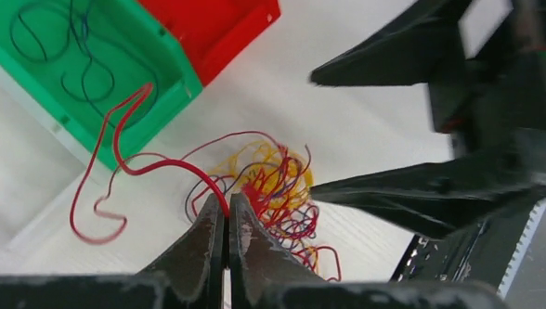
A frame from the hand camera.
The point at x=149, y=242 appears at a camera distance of thirty-nine centimetres.
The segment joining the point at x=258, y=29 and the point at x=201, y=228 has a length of thirty-five centimetres.
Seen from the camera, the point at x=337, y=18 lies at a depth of forty-eight centimetres.
